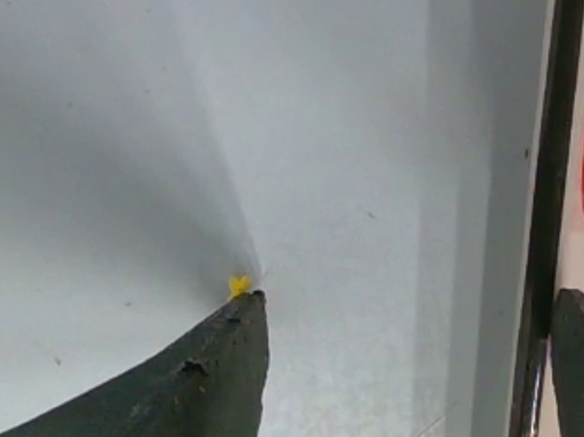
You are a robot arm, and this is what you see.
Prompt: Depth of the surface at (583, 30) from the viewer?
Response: 0.127 m.

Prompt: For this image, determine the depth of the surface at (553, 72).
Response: 0.128 m.

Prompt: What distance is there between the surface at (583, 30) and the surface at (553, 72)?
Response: 0.008 m.

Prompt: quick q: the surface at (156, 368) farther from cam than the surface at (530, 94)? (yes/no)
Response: No.

